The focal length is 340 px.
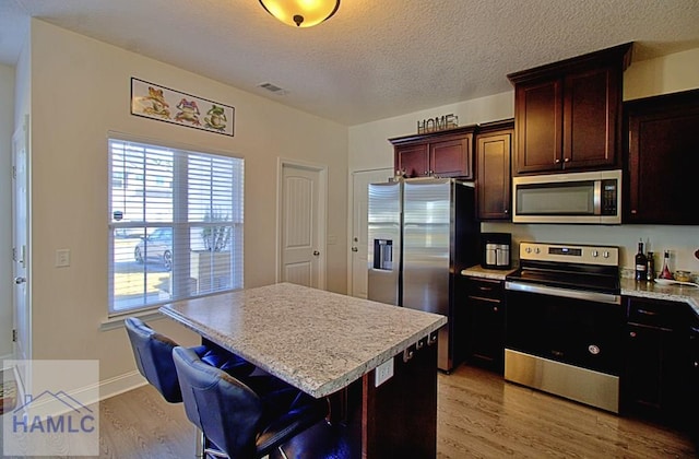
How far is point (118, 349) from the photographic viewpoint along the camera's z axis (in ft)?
8.95

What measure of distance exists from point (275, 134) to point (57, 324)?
263 cm

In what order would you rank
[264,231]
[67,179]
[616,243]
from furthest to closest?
[264,231] > [616,243] > [67,179]

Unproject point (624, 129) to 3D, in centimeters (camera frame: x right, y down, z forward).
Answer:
(210, -76, 259)

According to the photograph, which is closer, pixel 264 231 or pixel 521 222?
pixel 521 222

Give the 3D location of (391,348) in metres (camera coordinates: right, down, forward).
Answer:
(0.16, 0.46, 1.32)

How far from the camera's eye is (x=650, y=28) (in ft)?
7.67

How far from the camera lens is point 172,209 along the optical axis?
3.05 m

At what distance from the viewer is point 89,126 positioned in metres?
2.55

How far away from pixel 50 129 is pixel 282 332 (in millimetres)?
2319

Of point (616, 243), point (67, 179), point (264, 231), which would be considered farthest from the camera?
point (264, 231)

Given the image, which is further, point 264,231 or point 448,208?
point 264,231

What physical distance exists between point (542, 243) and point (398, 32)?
2302 millimetres

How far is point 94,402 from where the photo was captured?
2.55 metres

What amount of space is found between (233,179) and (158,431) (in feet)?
7.42

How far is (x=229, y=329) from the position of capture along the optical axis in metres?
1.53

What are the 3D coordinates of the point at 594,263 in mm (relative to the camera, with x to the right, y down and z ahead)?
(2125, 298, 2934)

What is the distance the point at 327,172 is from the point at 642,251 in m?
3.41

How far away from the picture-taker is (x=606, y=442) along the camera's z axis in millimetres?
2145

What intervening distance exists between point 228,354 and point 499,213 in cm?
270

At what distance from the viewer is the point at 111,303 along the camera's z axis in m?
2.71

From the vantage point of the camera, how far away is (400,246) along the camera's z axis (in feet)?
11.1
